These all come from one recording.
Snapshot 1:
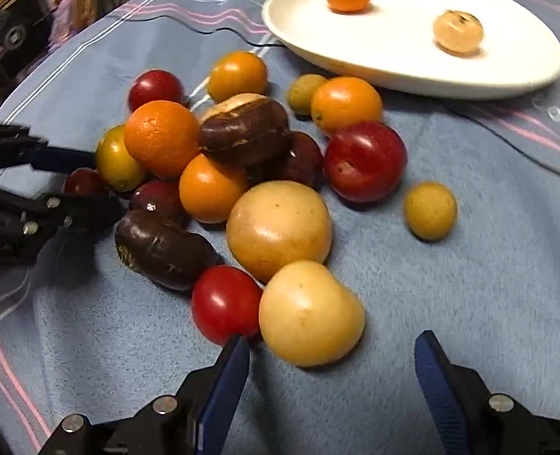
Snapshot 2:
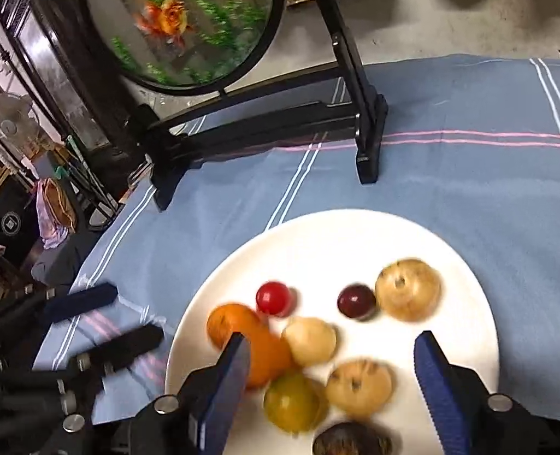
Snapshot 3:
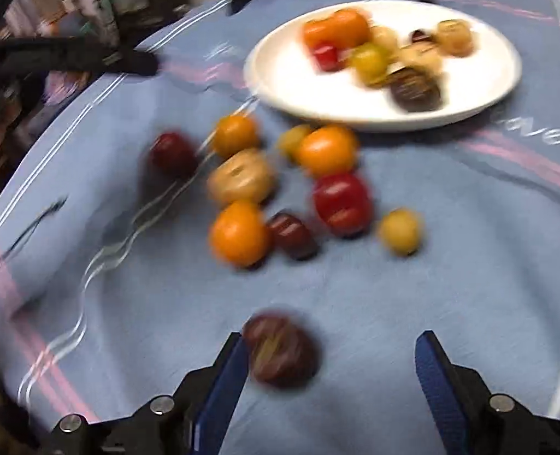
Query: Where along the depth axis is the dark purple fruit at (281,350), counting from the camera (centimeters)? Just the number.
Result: 15.2
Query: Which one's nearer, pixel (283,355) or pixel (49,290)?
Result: pixel (283,355)
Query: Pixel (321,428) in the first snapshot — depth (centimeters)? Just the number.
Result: 11.1
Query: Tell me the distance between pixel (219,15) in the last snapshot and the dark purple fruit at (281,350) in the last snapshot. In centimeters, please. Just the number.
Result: 59.4
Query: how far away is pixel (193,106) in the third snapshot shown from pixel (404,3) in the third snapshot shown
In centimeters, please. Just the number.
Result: 27.7
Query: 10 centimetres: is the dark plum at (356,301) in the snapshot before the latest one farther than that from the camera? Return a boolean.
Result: True
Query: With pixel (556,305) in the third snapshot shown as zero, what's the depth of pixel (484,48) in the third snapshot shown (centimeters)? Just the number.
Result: 12.0
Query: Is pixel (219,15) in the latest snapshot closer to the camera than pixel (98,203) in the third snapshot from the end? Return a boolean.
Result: False
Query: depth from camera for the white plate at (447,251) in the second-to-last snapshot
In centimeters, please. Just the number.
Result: 21.2
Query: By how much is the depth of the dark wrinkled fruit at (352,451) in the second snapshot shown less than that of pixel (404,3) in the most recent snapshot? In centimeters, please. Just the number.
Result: 16.2
